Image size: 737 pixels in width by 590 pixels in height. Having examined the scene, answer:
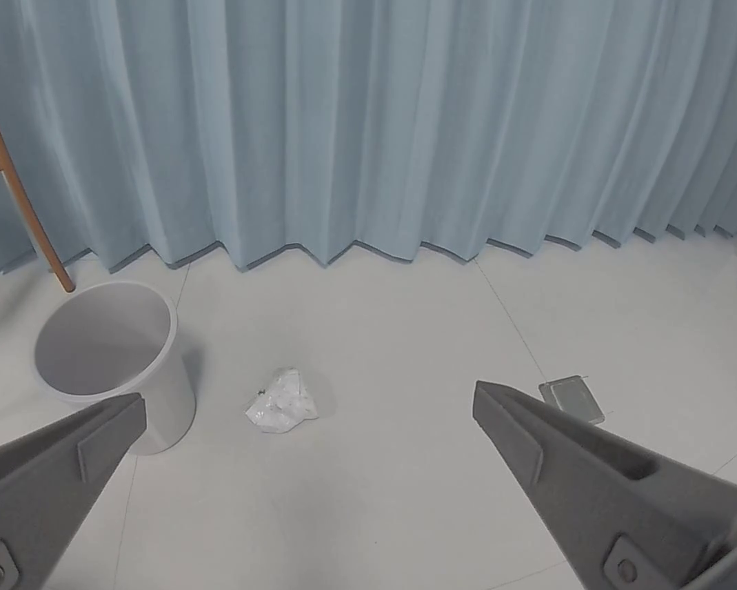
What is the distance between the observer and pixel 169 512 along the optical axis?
17.29 inches

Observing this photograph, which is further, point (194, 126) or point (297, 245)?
point (297, 245)

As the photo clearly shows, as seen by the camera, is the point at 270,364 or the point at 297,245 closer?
the point at 270,364

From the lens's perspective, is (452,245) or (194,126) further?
(452,245)

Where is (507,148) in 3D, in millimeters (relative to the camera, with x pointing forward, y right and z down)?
(740, 320, -314)

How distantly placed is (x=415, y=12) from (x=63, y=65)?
71.1cm

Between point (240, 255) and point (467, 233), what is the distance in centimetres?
56.4

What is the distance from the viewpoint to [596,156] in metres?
0.790

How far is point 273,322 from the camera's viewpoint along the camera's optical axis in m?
0.744

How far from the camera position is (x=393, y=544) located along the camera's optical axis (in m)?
0.458

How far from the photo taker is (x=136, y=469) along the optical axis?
474 millimetres

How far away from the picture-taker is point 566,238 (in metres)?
0.964

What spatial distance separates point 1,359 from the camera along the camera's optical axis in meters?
0.552

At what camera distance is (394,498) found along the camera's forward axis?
50.6 cm

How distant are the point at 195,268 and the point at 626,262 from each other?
1.198 metres

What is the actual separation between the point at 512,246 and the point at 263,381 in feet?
2.434

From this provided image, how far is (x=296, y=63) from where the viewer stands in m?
0.589

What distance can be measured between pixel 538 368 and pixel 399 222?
0.446m

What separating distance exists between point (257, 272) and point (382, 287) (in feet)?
0.988

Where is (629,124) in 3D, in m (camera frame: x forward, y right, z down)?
(0.729, 0.665, -0.381)

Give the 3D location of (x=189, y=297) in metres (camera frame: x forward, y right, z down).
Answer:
(0.761, -0.406, 0.017)
